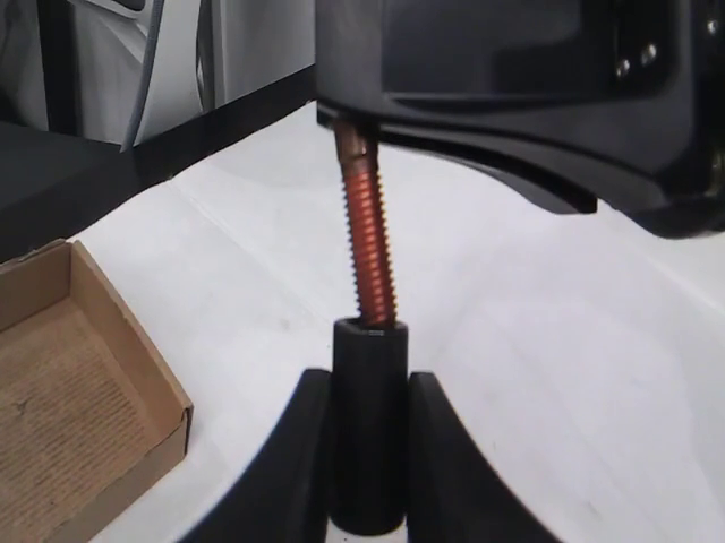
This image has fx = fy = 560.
The camera's distance to the point at x=707, y=298 comes out to 0.466 meters.
In this image, the depth of the point at x=227, y=134 is roughly 0.498 meters.
Of the sleeve at x=369, y=448 and the point at x=19, y=433, the more remote from the camera is the point at x=19, y=433.
From the point at x=19, y=433 to the sleeve at x=369, y=448 it is 0.258 meters.
The point at x=554, y=356 lies at roughly 0.392 meters from the camera.
Ranking the point at x=165, y=289 and the point at x=676, y=27 by depth, the farther comes out as the point at x=165, y=289.
The depth of the point at x=529, y=183 is 0.110 meters.
The 3D distance between the point at x=707, y=298 and the point at x=554, y=356 comes to 0.171 meters.
